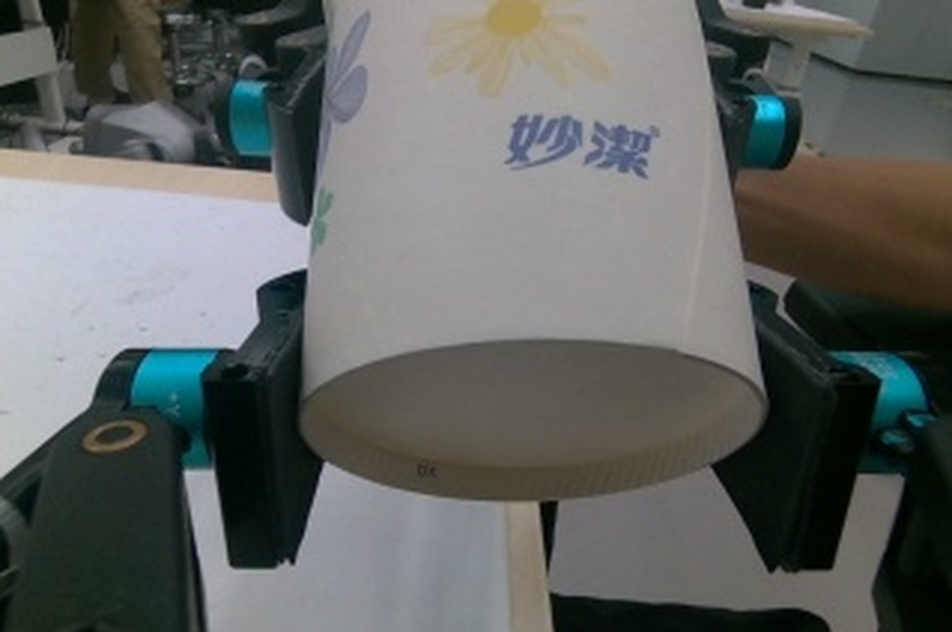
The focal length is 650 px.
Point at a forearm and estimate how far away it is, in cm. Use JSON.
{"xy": [941, 237], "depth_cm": 32.1}
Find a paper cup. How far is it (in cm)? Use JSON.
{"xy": [532, 359], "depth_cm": 6.2}
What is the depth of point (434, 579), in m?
0.235
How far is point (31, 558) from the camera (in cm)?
5.2
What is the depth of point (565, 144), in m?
0.063
